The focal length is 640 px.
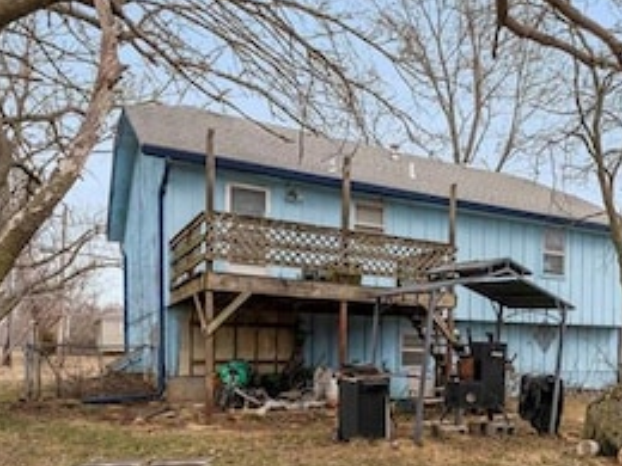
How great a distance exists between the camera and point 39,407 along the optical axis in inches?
498

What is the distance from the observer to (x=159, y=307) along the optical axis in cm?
1458

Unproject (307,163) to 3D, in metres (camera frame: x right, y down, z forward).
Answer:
(0.09, -1.42, 14.71)

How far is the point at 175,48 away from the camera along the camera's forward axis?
8.45m

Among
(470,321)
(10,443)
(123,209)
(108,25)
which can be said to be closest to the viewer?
(108,25)

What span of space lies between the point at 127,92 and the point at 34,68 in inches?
75.9

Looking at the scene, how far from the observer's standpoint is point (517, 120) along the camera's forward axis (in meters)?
13.6

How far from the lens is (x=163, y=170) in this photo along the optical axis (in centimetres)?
1447

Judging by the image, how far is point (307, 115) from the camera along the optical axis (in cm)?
766

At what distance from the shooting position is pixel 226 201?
13.9 m

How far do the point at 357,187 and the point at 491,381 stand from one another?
615 cm

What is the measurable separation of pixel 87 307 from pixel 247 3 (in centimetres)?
3276

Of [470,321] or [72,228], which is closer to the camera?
[470,321]

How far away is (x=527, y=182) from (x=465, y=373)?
11.1 m

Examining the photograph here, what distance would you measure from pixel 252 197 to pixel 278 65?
269 inches

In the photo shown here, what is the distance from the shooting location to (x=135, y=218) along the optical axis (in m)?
18.0

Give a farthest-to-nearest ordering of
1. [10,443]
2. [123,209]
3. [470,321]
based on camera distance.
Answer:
[123,209] → [470,321] → [10,443]

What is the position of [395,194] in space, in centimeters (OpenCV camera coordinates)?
(200, -83, 1468)

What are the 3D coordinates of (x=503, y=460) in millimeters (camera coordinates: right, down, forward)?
(2305, 2756, 7174)

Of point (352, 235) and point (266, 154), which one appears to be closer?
point (352, 235)

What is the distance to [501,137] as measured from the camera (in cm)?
1744

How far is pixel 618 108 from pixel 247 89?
591 cm

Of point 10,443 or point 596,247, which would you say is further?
point 596,247
